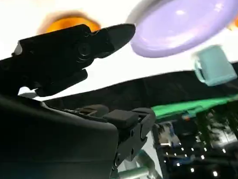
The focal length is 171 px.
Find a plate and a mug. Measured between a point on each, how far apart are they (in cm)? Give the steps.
Plate: pixel (187, 20), depth ≈ 31.5 cm
Mug: pixel (213, 66), depth ≈ 46.4 cm
Offset across the image ≈ 14.5 cm
Depth offset = 46.4 − 31.5 = 14.9 cm
Total distance = √(offset across the image² + depth offset²) = √(14.5² + 14.9²) = 20.8 cm
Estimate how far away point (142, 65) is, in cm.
48.9
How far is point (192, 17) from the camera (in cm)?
30.6
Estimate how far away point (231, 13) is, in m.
0.297
